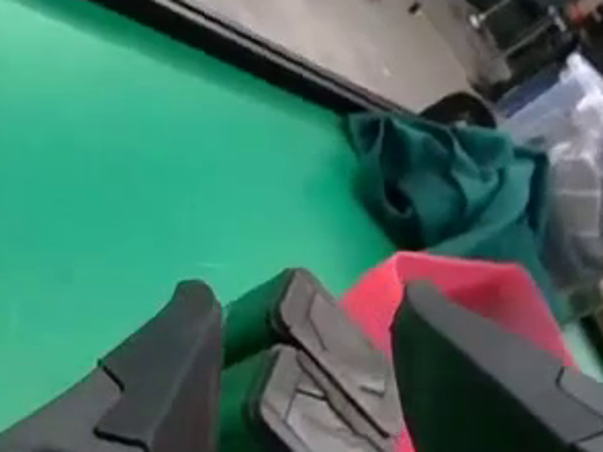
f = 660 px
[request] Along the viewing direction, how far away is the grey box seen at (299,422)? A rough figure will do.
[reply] 0.2 m
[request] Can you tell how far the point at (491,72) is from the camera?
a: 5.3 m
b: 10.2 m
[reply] a
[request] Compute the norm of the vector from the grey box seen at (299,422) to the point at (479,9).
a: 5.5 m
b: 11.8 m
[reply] a
